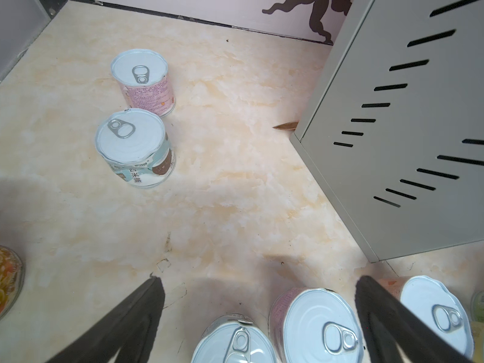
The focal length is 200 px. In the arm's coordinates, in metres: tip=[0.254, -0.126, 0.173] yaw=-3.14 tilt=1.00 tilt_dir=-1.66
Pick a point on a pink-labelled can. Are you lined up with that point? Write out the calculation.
Pink-labelled can: pixel (139, 67)
Where the gripper would land, going straight down: (235, 297)
Offset right in the image ≈ -0.152 m
Offset up in the image ≈ 0.264 m
Image right, in the arm's axes = (cos(yaw), sin(yaw)) = (cos(-3.14), sin(-3.14)) = (-1.000, -0.002)
Image up, in the arm's axes = (-sin(yaw), cos(yaw)) = (0.002, -1.000)
Move = offset right · image right + offset up · image up = -0.152 · (-1.000, -0.002) + 0.264 · (0.002, -1.000) = (0.153, -0.264) m
Target = tip + move = (0.254, -0.126) + (0.153, -0.264) = (0.407, -0.390) m
Length of the move = √(0.153² + (-0.264)²) = 0.305 m
Lined up (within 0.02 m)? 0.305 ≥ 0.02, so no
